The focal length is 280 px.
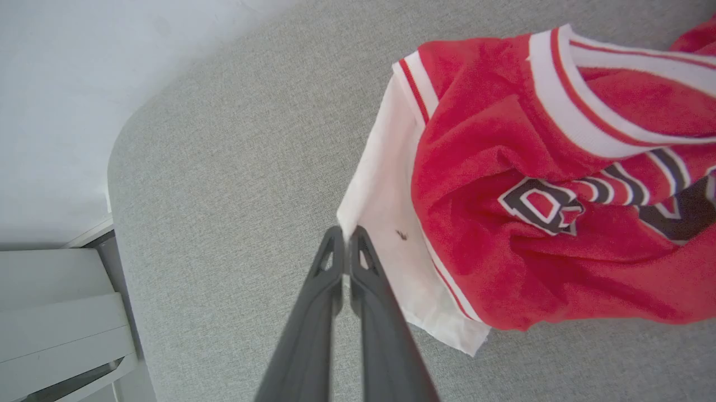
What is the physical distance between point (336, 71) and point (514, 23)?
13.1cm

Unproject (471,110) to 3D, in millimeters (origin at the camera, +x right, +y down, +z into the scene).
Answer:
(54, -40, 127)

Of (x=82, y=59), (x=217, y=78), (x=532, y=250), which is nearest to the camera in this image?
(x=532, y=250)

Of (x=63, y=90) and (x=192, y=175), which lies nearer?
(x=192, y=175)

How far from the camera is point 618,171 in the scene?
0.404ft

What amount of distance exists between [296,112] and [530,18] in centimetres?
18.1

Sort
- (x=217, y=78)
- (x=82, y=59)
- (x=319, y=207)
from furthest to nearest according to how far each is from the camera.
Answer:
1. (x=82, y=59)
2. (x=217, y=78)
3. (x=319, y=207)

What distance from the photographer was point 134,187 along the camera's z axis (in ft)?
0.813

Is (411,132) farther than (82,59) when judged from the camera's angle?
No

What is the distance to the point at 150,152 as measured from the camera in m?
0.249

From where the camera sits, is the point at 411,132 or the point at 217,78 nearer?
the point at 411,132

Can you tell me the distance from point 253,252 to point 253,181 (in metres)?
0.055

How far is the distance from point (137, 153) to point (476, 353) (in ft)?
1.061

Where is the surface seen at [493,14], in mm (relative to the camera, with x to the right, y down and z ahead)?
(100, -132, 193)

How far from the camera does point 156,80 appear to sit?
360 mm

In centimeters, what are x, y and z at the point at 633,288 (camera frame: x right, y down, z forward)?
(13.2, 4.5, 12.3)

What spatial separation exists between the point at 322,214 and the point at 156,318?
17.3 centimetres

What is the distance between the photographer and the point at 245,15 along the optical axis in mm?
311

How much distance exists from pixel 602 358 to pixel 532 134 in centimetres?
13.0

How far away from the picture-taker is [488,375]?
0.505 feet

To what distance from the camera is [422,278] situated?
5.95 inches

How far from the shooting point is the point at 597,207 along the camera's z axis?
134mm

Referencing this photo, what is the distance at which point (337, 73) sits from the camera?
0.208 metres
